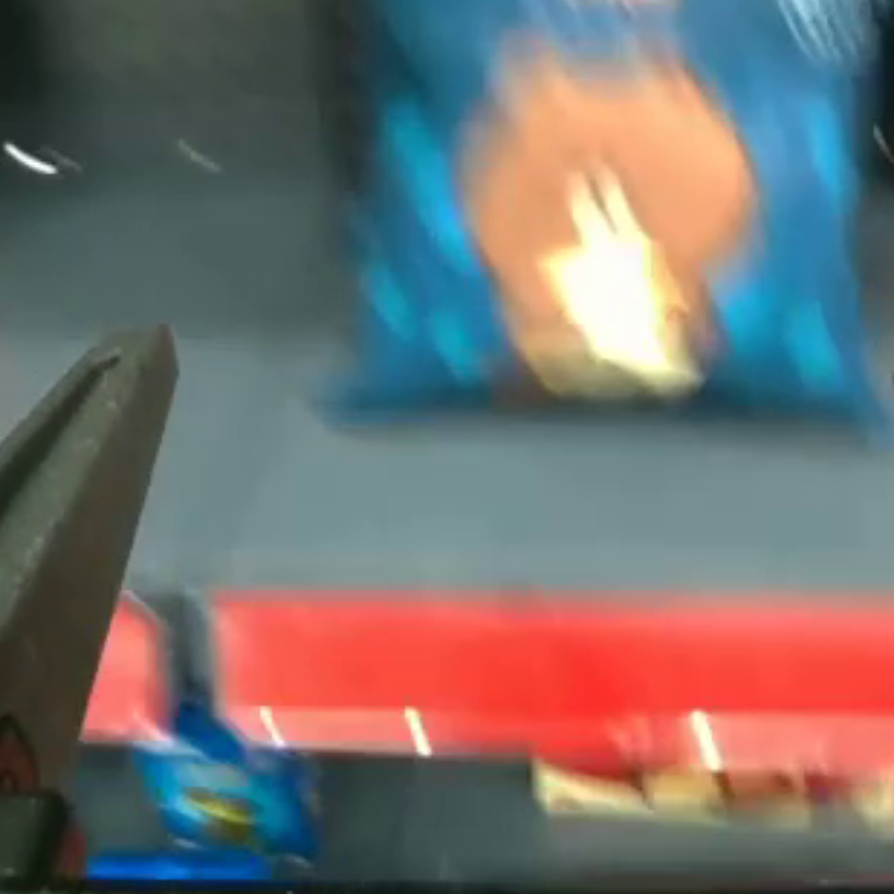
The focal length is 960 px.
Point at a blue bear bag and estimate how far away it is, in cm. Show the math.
Pixel: (632, 4)
Edge pixels: (377, 138), (863, 138)
Size in pixels = 863 − 377 = 486 px
Physical size ≈ 15.6 cm
Distance = focal length × physical size ÷ size in pixels = 960 × 15.6 ÷ 486 = 30.8 cm
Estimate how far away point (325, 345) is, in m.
0.393
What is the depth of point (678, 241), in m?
0.301
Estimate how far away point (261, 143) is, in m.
0.515
